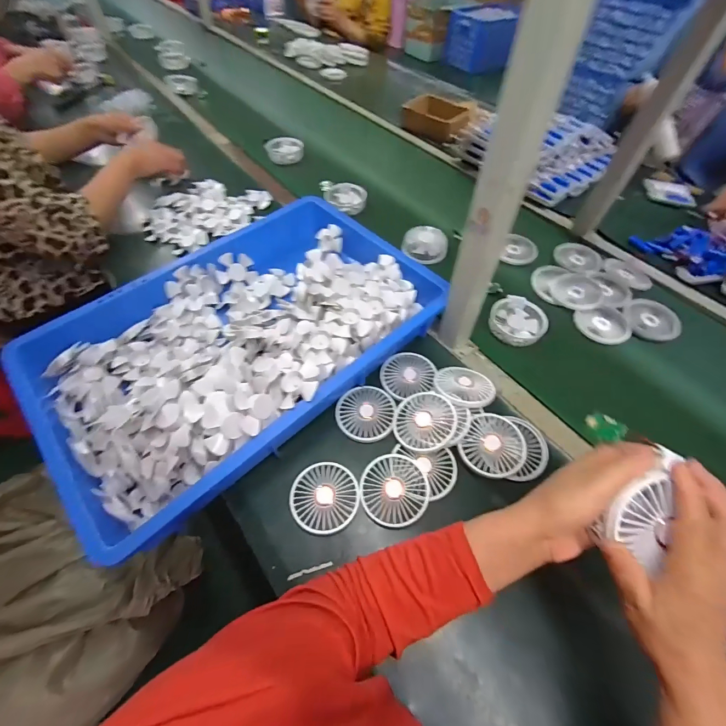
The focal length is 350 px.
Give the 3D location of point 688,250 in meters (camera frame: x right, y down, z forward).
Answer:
(0.629, -0.217, 0.686)

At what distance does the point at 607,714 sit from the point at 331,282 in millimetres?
594

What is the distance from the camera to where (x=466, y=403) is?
1.643 feet

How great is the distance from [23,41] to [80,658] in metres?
1.71

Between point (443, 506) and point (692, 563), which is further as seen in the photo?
point (443, 506)

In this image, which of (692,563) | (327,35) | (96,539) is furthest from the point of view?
(327,35)

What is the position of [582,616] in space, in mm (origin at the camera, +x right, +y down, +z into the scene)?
(237, 274, 383)

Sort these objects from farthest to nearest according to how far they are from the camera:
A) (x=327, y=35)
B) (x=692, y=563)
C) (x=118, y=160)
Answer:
1. (x=327, y=35)
2. (x=118, y=160)
3. (x=692, y=563)

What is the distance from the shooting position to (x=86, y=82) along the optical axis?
117.0 cm

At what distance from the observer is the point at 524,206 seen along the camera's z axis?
0.82 m

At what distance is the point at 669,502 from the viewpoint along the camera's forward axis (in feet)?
0.92

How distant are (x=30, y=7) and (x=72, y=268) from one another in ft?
4.69

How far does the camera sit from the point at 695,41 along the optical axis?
501 mm

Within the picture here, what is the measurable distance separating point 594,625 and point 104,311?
2.509 feet

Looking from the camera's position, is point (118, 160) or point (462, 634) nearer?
point (462, 634)

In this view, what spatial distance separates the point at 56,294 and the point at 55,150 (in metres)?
0.32

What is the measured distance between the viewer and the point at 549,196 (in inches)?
31.59

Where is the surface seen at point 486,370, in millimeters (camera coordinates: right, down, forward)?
(194, 13, 560)

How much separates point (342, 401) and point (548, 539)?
1.038 ft

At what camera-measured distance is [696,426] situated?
0.52m

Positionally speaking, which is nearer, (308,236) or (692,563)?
(692,563)

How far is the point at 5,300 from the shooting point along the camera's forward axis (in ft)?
2.42

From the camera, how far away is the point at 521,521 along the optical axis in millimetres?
298
